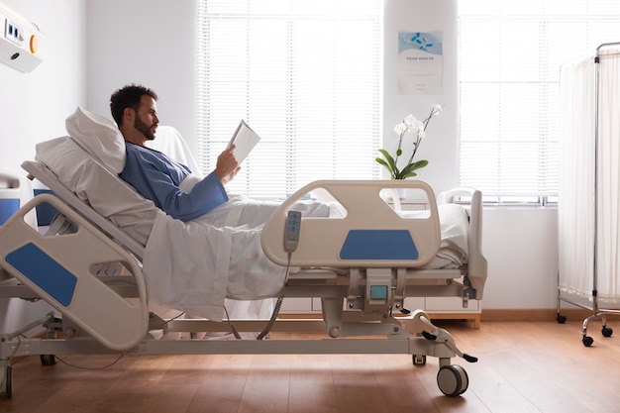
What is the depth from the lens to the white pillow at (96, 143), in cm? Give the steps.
Opposite edges: (67, 117), (124, 166)
True size parallel to the image plane ≈ 27.9 cm
Apparent size = √((124 - 67)² + (166 - 117)²) = 75 px
Focal length ≈ 720 px
Distance = focal length · true size / apparent size = 720 · 27.9 / 75 = 267.8 cm
